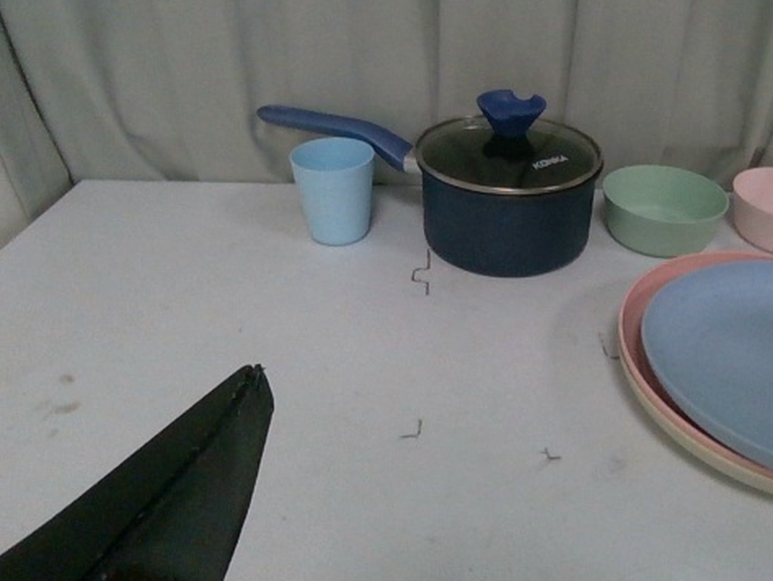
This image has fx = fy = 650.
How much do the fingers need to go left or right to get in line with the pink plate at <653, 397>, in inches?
Close to 4.4 inches right.
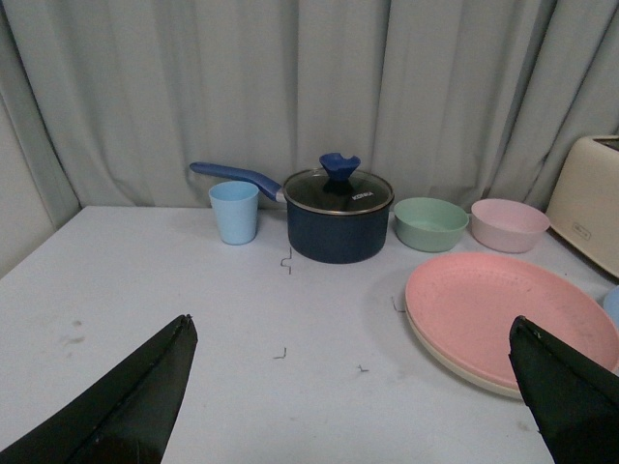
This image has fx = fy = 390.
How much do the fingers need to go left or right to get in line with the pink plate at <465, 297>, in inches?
Close to 7.7 inches right.
